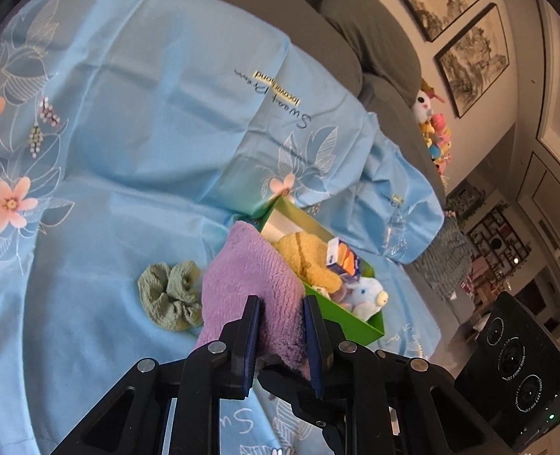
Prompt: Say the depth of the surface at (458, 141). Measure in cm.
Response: Approximately 130.0 cm

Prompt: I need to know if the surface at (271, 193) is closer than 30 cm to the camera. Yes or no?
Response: No

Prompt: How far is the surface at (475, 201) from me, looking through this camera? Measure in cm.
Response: Approximately 339.9 cm

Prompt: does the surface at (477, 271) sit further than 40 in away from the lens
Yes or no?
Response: Yes

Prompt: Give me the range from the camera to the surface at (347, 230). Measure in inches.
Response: Approximately 27.1 in

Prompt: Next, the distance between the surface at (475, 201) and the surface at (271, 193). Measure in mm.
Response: Approximately 4808 mm

